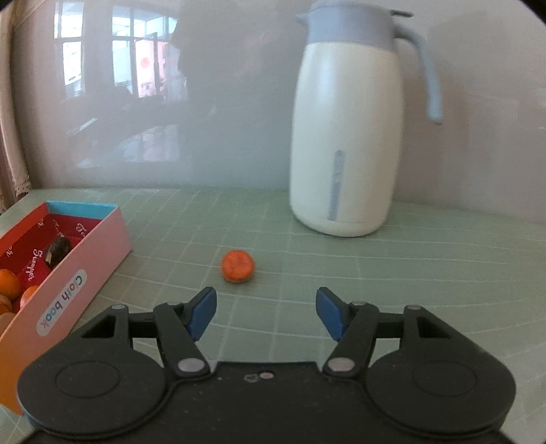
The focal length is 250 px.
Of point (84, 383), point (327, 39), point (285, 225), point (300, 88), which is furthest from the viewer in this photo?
point (285, 225)

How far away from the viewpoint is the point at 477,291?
0.646 ft

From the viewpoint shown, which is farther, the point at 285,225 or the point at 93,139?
the point at 93,139

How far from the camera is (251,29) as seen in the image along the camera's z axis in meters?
0.28

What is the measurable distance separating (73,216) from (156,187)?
201 millimetres

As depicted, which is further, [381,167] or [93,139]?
[93,139]

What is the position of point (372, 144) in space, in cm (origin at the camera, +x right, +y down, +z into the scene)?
(10.3, -8.5, 22.1)

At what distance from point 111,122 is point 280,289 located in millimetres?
439

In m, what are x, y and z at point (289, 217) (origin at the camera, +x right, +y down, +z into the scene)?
(0.030, -0.019, 0.322)

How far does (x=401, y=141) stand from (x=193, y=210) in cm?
27.7

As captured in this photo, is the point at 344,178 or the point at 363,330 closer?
the point at 363,330

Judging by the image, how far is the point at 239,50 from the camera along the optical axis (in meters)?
0.30

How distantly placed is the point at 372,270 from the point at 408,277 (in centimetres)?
3.9

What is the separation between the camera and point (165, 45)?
11.90 inches

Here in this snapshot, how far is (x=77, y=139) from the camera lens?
0.42 meters

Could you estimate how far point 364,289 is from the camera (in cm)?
21.7

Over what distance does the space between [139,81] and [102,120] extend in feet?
0.40

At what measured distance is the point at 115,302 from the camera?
20.3cm

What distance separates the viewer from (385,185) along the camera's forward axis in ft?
0.83

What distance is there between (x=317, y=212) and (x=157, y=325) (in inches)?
8.88

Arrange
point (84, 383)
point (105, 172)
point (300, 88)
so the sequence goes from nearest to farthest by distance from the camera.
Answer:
1. point (84, 383)
2. point (300, 88)
3. point (105, 172)

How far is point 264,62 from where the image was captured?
0.993ft

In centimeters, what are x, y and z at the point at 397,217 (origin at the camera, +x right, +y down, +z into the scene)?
(18.2, -2.1, 31.8)
